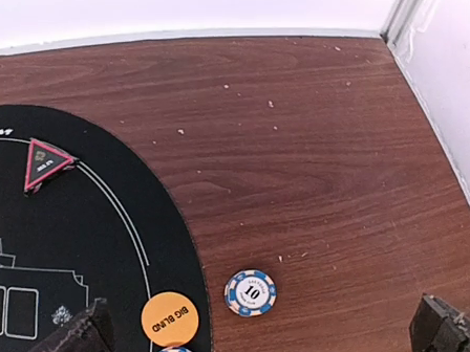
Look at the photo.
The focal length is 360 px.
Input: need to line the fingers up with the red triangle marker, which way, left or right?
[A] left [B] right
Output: [A]
